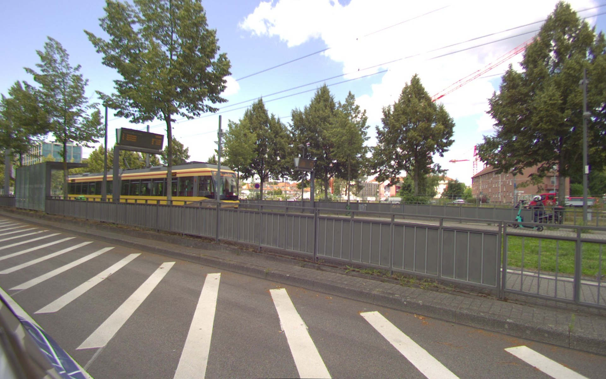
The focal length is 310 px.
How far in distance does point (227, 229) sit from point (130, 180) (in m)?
21.4

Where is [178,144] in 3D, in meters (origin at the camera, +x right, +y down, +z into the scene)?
(-11.68, -4.12, 30.68)

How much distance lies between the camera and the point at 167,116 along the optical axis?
9.82 m

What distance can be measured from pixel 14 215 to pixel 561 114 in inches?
1348

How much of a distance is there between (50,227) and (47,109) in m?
5.67

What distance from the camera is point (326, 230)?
5457 millimetres

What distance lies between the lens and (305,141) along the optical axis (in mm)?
31827

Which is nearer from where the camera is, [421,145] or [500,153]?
[500,153]

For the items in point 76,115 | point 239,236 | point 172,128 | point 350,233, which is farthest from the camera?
point 76,115

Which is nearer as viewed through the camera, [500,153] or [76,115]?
[76,115]

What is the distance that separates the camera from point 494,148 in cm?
2448

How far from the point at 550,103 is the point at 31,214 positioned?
3055 cm

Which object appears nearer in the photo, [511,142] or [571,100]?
[571,100]

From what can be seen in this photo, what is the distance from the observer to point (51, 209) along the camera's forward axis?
51.4 ft

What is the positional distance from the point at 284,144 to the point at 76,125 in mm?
20329

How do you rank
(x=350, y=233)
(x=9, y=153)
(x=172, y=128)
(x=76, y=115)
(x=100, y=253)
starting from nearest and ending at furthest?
(x=350, y=233), (x=100, y=253), (x=172, y=128), (x=76, y=115), (x=9, y=153)

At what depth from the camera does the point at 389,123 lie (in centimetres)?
2646

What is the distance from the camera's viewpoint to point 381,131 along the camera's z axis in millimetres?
27757

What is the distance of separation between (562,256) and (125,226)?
41.6 ft

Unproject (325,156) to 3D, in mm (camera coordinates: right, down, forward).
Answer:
(2962, -3384, 34651)

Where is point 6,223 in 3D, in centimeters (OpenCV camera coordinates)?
(-1528, 178, 1649)

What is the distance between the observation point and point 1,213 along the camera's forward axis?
2229 cm

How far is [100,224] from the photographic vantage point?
11785 millimetres
